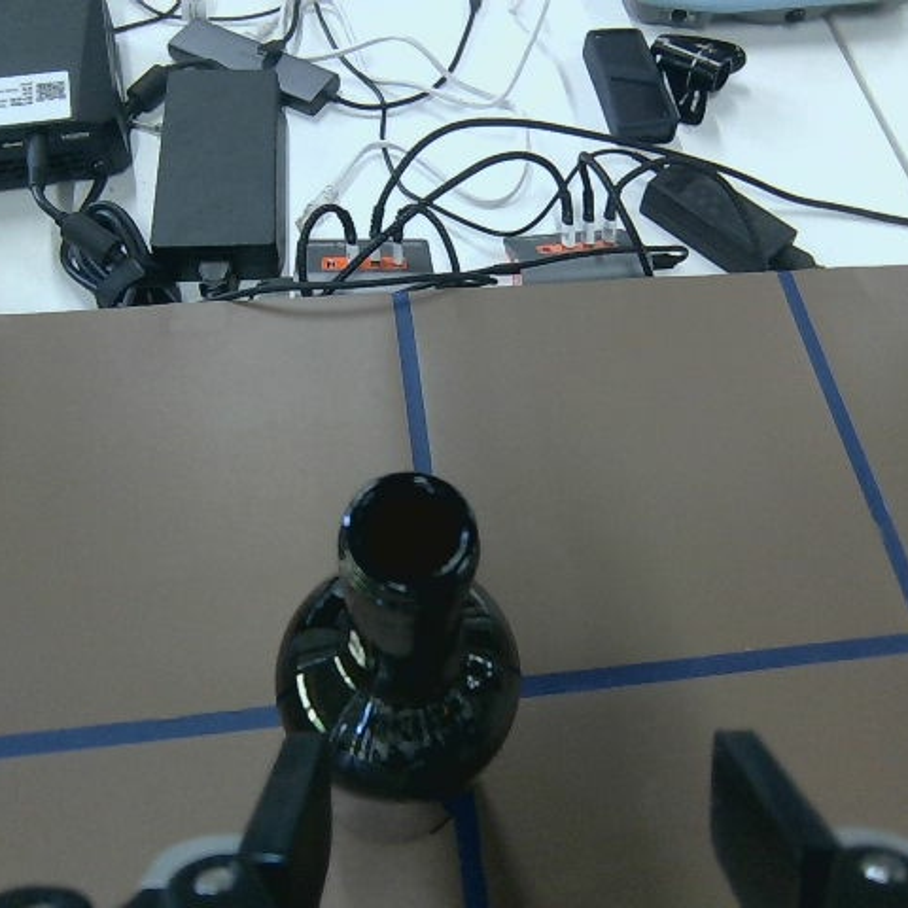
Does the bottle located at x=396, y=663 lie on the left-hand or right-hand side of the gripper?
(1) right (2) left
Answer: 2
